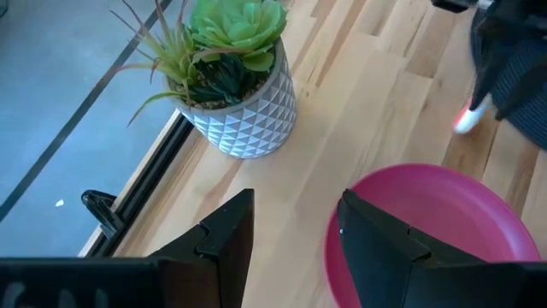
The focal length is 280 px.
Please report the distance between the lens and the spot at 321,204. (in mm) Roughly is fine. 340 mm
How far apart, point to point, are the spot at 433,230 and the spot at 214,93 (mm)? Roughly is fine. 272 mm
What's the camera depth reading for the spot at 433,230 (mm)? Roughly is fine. 300 mm
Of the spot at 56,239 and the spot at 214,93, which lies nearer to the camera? the spot at 214,93
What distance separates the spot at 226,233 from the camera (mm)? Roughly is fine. 68 mm
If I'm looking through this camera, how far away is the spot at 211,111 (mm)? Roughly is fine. 262 mm
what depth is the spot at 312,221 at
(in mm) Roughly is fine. 335 mm
